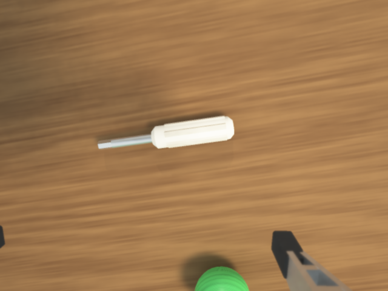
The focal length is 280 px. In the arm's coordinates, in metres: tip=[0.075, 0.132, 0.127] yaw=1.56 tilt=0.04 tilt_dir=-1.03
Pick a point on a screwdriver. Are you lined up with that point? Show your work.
Screwdriver: pixel (179, 134)
Spot straight below the gripper: (173, 149)
Offset right in the image ≈ 0.005 m
Offset up in the image ≈ 0.015 m
Image right, in the arm's axes = (cos(yaw), sin(yaw)) = (cos(1.56), sin(1.56)) = (0.011, 1.000)
Image up, in the arm's axes = (-sin(yaw), cos(yaw)) = (-1.000, 0.011)
Move = offset right × image right + offset up × image up = 0.005 × (0.011, 1.000) + 0.015 × (-1.000, 0.011) = (-0.015, 0.005) m
Target = tip + move = (0.075, 0.132) + (-0.015, 0.005) = (0.060, 0.137) m
Distance to move = √((-0.015)² + 0.005²) = 0.016 m
Lined up (within 0.02 m)? 0.016 < 0.02, so yes
